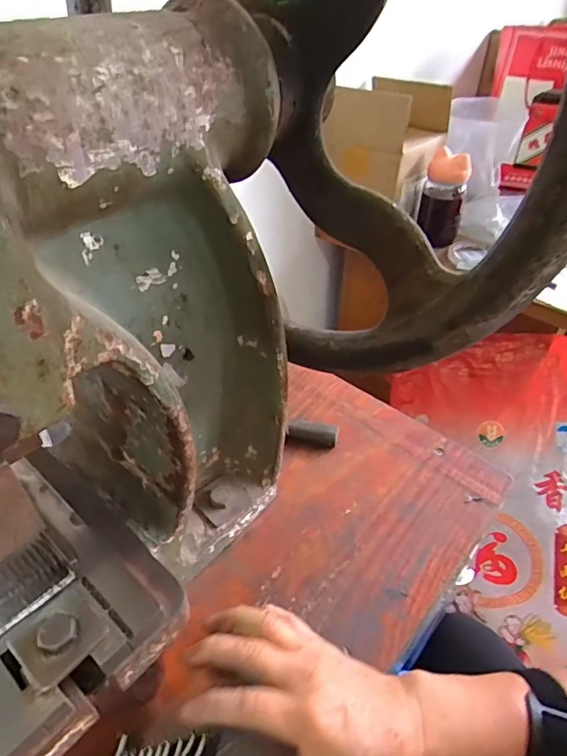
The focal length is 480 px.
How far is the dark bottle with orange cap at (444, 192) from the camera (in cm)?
79.2
